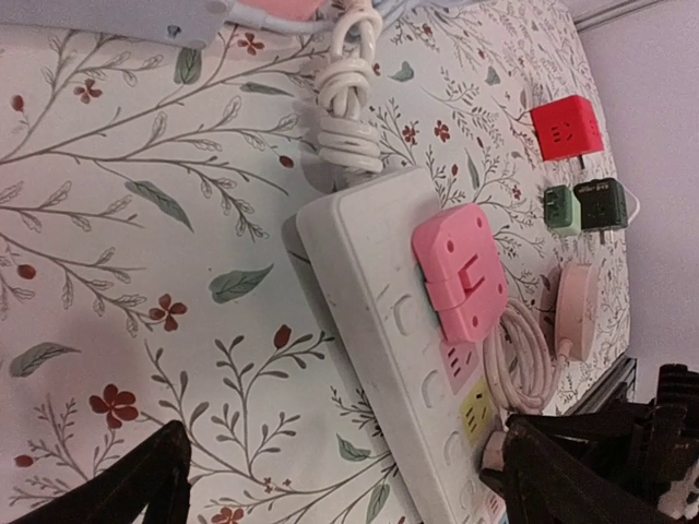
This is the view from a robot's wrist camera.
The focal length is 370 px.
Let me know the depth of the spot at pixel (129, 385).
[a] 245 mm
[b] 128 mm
[b]
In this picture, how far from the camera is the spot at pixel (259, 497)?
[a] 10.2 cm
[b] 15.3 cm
[b]
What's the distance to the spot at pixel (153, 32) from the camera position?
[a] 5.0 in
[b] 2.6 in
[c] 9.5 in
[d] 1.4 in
[a]
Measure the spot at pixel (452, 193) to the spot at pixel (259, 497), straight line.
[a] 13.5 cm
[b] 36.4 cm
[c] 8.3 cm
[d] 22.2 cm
[d]
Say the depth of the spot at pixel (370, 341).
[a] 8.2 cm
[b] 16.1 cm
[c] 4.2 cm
[b]
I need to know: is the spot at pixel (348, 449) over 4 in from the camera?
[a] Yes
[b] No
[a]
